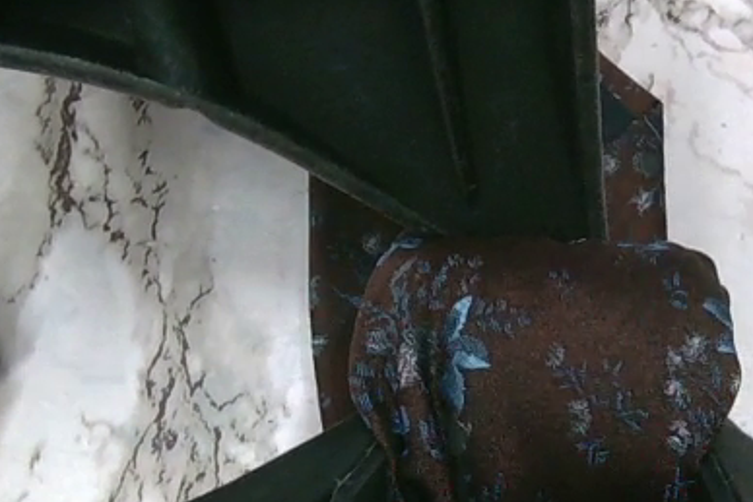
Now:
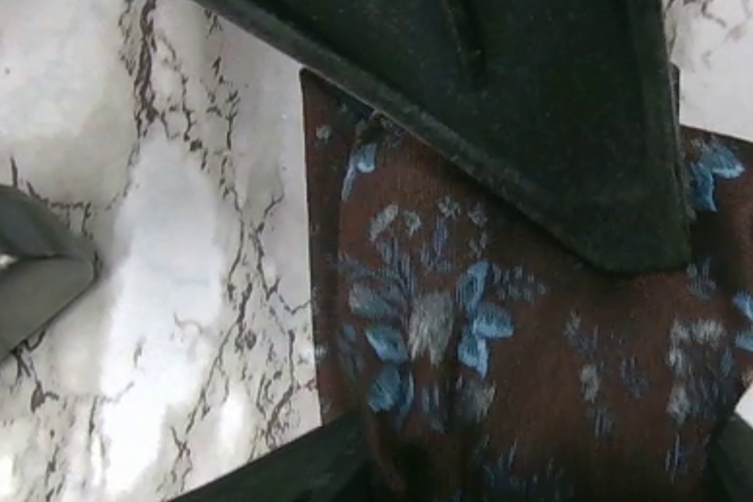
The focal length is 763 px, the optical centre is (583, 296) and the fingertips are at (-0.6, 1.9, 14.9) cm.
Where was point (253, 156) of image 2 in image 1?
[180, 246]
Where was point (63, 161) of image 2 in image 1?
out of view
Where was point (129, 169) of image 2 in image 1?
[38, 260]
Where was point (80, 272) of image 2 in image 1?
out of view
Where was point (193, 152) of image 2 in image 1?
[113, 242]
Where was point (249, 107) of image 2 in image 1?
[178, 198]
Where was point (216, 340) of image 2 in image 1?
[130, 440]
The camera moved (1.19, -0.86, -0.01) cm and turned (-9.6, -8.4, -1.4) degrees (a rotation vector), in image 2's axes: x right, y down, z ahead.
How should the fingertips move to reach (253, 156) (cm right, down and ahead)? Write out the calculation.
Match in image 1: (180, 246)
Lens distortion: small
Without the rotation = (180, 246) rotated by (9.6, 8.4, 1.4) degrees = (309, 114)
Parallax in x = 309 - 253 = 56 px
Pixels from centre = 309 - 583 = -274 px
Depth = (focal length * move right - pixels from centre * move ahead) / parallax = (763 * 1.19 - (-274) * (-0.01)) / 56 = (907.97 - 2.74) / 56 = 905.23 / 56 = 16.2 cm
Right of the camera = (x - centre x) * depth / focal length = (253 - 583) * 16.2 / 763 = -7.0 cm
Down from the camera = (y - centre y) * depth / focal length = (156 - 296) * 16.2 / 763 = -3.0 cm
From the fingertips = (right, down, depth) - fingertips = (-7.0, -3.0, 16.2) - (-0.6, 1.9, 14.9) = (-6.4, -4.9, 1.3) cm
Would the fingertips close on that exact spot? no
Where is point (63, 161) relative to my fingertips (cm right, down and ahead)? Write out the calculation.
Match in image 1: out of view, so can't triangulate
Depth ≈ 16.4 cm
Right of the camera ≈ -11.4 cm
Down from the camera ≈ -2.9 cm
From the fingertips = (right, down, depth) - fingertips = (-11.4, -2.9, 16.4) - (-0.6, 1.9, 14.9) = (-10.8, -4.8, 1.5) cm
Would the fingertips close on that exact spot? no
